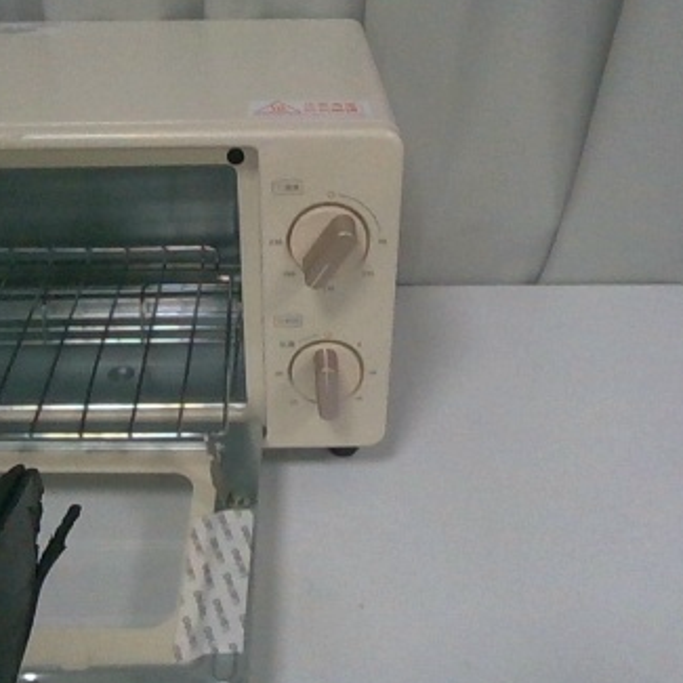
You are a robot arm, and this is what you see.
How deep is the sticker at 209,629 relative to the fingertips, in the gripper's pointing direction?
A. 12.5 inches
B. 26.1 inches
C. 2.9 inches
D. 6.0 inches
D.
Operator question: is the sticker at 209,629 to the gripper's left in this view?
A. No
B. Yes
B.
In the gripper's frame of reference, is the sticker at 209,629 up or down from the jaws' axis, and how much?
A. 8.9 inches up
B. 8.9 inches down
B.
